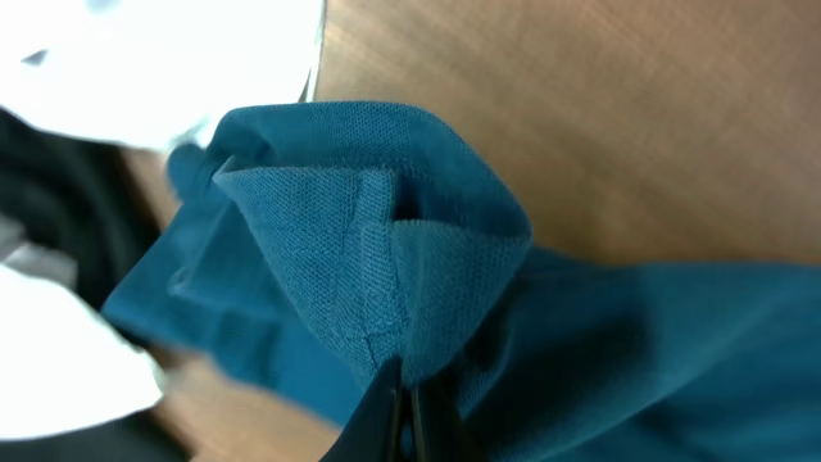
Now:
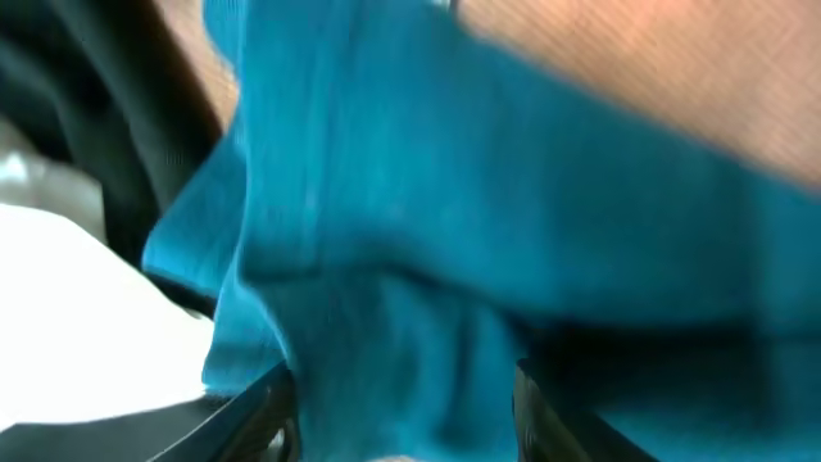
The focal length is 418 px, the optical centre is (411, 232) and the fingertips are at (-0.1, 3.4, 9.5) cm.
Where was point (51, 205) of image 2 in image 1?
[46, 275]
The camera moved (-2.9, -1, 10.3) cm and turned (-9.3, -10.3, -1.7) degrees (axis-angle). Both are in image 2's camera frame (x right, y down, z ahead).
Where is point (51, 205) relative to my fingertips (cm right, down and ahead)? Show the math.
Match in image 1: (46, 275)
Lens distortion: small
Without the rotation = (46, 275) rotated by (9.3, 10.3, 1.7) degrees = (162, 197)
Shift in x = 162 - 51 = 111 px
Pixels from centre = 162 - 411 = -249 px
Depth = (focal length × move right - pixels from centre × move ahead) / shift = (418 × (-2.9) - (-249) × 10.3) / 111 = (-1212.2 - (-2564.7)) / 111 = 1352.5 / 111 = 12.2 cm
Right of the camera ≈ -10.7 cm
Down from the camera ≈ -0.8 cm
From the fingertips = (right, down, depth) - fingertips = (-10.7, -0.8, 12.2) - (-0.1, 3.4, 9.5) = (-10.6, -4.2, 2.7) cm
Between the fingers? no
